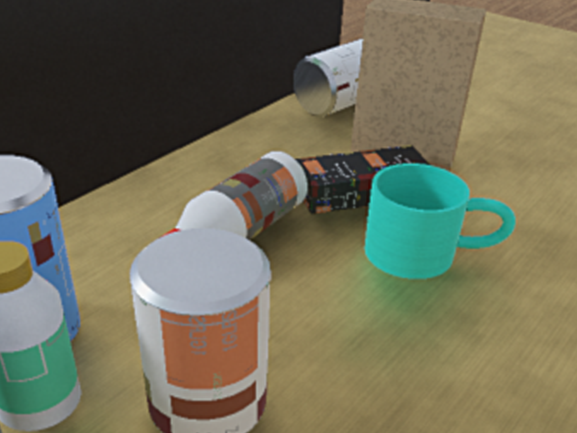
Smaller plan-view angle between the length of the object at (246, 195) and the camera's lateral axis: 55 degrees
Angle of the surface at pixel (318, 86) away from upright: 0 degrees
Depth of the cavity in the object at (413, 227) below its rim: 2 in
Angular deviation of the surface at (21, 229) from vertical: 0 degrees
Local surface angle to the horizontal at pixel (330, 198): 90 degrees
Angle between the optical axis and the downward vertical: 57 degrees
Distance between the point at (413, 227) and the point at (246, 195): 5 in
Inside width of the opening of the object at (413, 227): 3 in
